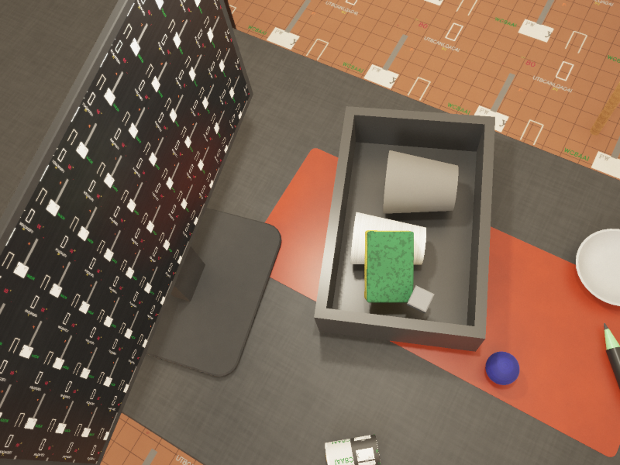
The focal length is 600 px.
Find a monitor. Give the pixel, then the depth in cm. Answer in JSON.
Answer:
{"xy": [127, 233], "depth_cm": 58.0}

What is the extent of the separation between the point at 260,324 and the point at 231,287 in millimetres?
63

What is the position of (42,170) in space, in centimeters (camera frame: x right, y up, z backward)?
(-19.6, 4.5, -43.9)

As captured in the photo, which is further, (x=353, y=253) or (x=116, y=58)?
(x=353, y=253)

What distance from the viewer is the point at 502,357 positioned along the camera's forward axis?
2.346 ft

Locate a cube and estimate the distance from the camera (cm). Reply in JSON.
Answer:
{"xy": [420, 299], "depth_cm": 71.2}

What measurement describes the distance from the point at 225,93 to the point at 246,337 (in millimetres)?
312

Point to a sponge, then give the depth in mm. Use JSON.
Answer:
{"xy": [388, 266], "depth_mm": 733}

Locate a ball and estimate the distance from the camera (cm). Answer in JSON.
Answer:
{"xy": [502, 368], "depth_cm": 70.9}

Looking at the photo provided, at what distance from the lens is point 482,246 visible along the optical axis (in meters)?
0.73

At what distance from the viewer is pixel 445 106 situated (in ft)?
6.34

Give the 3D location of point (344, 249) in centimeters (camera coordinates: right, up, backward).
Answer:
(4.7, -2.4, -82.4)

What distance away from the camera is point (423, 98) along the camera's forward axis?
1.95 metres

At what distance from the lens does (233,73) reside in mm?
731

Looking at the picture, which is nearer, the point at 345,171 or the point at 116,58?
the point at 116,58

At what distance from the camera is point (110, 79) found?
1.609ft

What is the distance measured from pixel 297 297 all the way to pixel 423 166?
241 mm

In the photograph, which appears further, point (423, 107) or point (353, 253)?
point (423, 107)

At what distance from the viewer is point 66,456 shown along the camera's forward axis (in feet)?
1.89

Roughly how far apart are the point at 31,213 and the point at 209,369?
39.2 cm

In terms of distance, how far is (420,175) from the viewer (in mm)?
768
